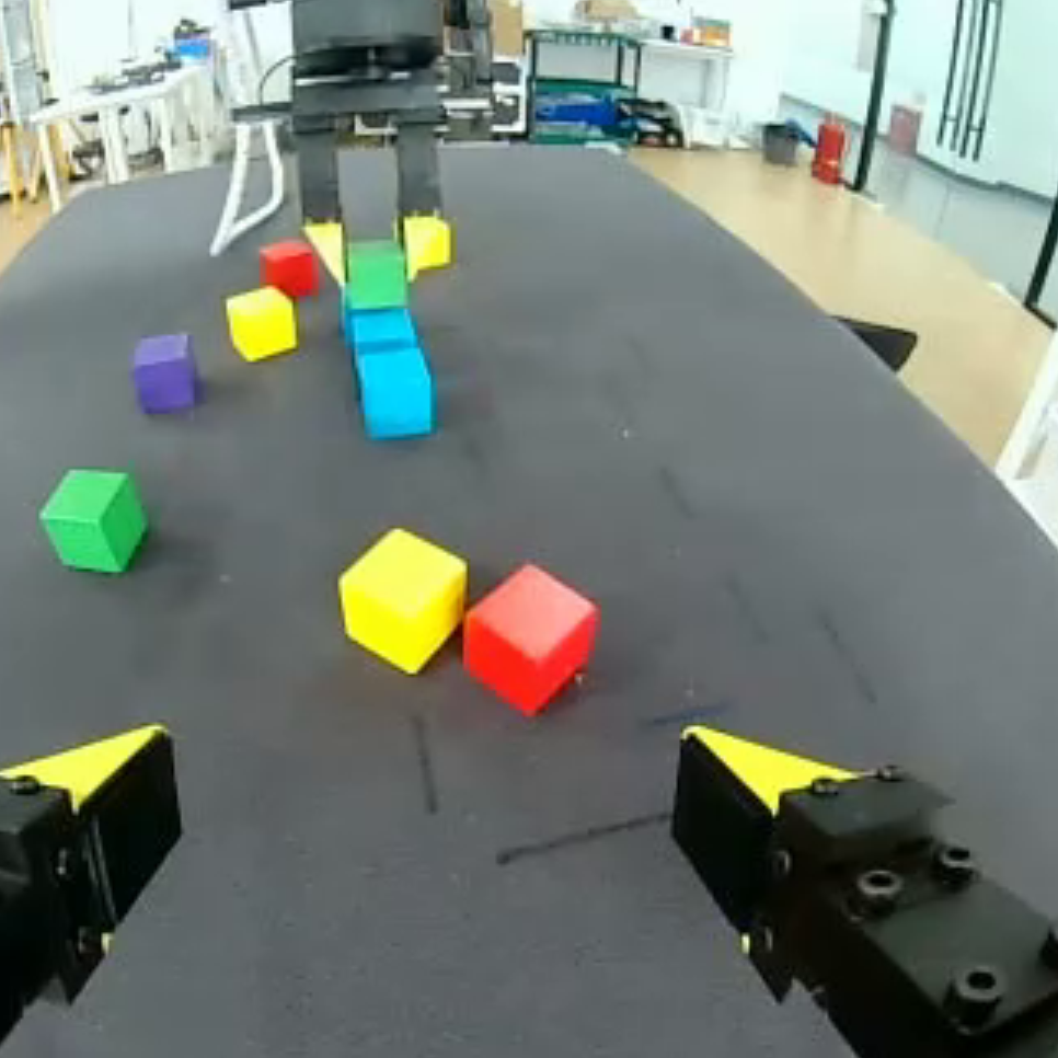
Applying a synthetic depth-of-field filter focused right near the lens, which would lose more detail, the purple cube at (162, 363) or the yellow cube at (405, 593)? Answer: the purple cube
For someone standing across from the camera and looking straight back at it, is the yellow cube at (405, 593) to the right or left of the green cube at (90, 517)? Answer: left
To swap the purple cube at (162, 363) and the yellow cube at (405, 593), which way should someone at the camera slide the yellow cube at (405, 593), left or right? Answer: left
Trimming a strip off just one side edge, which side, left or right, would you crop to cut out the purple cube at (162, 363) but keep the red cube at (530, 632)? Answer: left
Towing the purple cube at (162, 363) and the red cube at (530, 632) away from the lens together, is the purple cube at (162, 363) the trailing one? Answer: no
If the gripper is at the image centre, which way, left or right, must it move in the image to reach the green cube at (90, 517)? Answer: left
